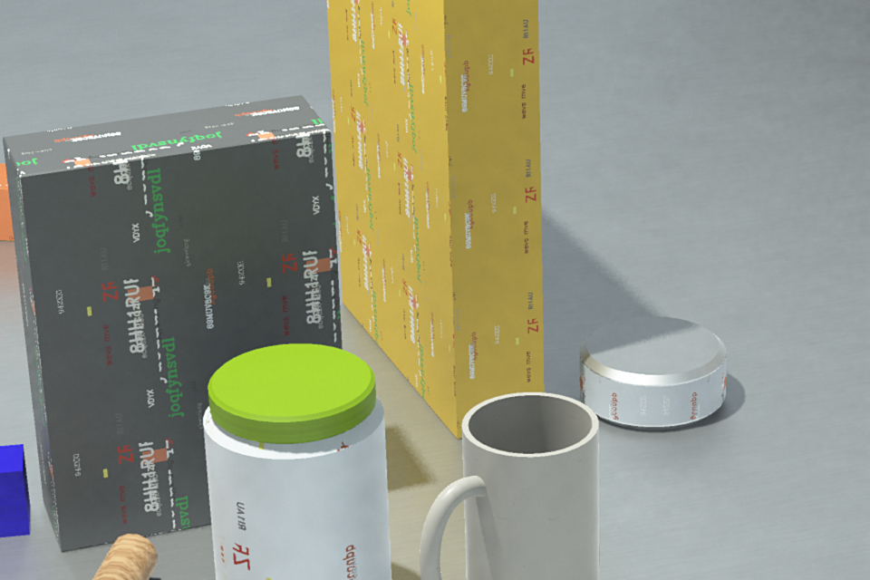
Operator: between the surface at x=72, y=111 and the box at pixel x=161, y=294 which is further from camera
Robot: the surface at x=72, y=111
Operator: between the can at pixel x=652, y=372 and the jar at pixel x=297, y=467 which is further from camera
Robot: the can
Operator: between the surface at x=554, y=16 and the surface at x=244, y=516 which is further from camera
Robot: the surface at x=554, y=16
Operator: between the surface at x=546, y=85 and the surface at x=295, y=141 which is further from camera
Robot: the surface at x=546, y=85
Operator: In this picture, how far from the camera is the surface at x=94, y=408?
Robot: 131 centimetres
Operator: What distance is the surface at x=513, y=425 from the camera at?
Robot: 125 centimetres
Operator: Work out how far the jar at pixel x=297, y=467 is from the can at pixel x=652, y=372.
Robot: 30 centimetres
